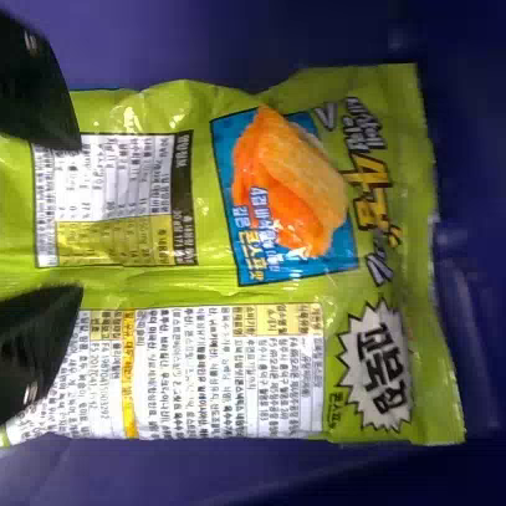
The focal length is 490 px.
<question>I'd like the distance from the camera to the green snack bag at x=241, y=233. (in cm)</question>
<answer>18.4 cm.</answer>
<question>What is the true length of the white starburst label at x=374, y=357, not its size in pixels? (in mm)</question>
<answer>50 mm.</answer>
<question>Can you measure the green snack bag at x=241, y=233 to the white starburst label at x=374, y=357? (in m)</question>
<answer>0.073 m.</answer>
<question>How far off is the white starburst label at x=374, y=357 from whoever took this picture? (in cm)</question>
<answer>19.5 cm.</answer>
